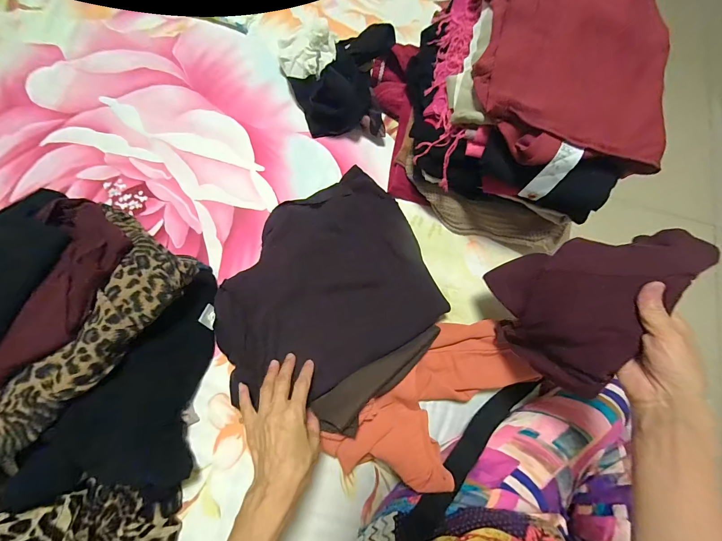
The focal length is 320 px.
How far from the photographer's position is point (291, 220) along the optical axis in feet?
1.631

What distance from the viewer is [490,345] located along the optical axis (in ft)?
1.492

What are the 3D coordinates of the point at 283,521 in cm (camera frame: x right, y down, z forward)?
(-7.6, 24.6, 30.9)

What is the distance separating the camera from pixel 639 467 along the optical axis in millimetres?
290

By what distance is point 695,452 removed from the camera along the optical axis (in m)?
0.269

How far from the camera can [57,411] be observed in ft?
1.134

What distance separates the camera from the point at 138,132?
1.781ft

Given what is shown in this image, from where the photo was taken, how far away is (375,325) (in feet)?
1.471

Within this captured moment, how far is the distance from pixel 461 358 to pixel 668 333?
9.01 inches

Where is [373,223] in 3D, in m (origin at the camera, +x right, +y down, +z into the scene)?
(0.020, -0.075, 0.505)

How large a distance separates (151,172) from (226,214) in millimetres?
151

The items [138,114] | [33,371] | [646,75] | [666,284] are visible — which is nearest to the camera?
[666,284]

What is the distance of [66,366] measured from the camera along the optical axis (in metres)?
0.354

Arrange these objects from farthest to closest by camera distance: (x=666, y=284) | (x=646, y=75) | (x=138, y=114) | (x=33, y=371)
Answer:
(x=138, y=114)
(x=646, y=75)
(x=33, y=371)
(x=666, y=284)

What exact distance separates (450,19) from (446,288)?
438 millimetres

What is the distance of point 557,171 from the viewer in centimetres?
38.9

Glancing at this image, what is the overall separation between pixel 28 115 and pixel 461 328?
0.814 meters

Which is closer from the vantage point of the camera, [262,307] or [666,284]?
[666,284]

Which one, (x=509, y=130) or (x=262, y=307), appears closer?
(x=509, y=130)

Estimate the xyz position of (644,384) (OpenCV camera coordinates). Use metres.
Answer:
(0.264, 0.106, 0.294)

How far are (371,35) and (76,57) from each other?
0.556 metres

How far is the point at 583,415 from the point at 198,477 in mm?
541

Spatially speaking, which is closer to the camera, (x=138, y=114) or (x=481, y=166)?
(x=481, y=166)
